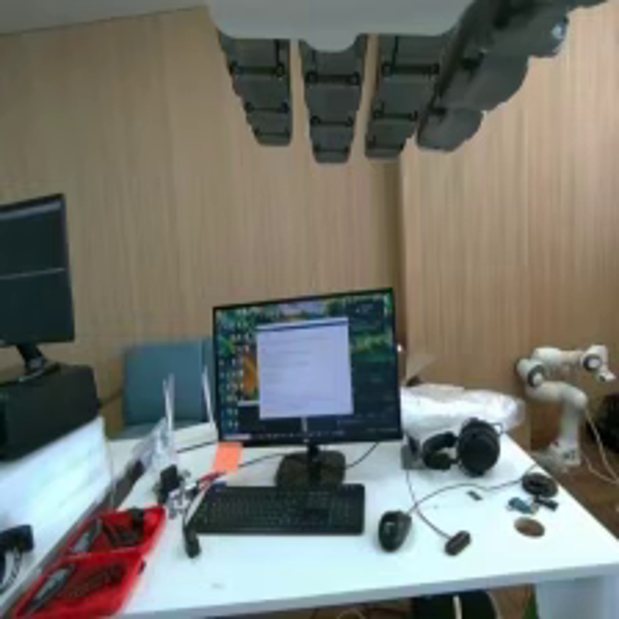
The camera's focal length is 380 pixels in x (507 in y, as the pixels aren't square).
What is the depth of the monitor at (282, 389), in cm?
113.2
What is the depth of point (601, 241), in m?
2.713
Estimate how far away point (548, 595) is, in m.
0.773
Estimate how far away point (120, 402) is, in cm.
267.3
